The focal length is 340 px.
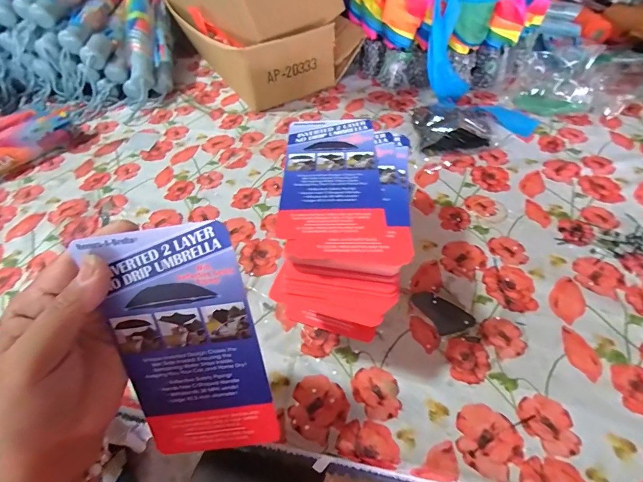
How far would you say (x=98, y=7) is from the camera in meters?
0.627

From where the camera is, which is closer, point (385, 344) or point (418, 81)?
point (385, 344)

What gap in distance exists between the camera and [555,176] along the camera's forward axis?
1.478ft

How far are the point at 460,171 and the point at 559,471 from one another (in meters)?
0.338

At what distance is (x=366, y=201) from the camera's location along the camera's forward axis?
0.294m

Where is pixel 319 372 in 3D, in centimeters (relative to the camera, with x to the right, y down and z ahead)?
(-0.2, 11.5, 29.7)

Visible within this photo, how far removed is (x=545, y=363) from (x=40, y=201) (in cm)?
61.8

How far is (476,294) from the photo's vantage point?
341mm

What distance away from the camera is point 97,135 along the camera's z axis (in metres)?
0.563

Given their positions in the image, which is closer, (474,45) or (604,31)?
(474,45)

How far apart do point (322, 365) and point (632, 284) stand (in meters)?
0.319

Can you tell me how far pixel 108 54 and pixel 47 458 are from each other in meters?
0.661

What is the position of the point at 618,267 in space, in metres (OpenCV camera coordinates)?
(0.309, 0.027, 0.355)

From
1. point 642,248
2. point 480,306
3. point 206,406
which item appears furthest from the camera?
point 642,248

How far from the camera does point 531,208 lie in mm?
415

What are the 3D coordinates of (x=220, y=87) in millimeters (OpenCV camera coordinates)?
(-195, -296, 655)

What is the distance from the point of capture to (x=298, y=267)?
0.270m

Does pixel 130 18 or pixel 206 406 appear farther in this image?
pixel 130 18

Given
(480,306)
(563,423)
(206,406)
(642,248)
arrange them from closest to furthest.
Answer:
(206,406) → (563,423) → (480,306) → (642,248)

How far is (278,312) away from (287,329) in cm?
1.9

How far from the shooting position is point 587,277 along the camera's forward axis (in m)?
0.350

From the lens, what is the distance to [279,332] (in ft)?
1.061

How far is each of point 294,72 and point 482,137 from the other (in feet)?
1.040
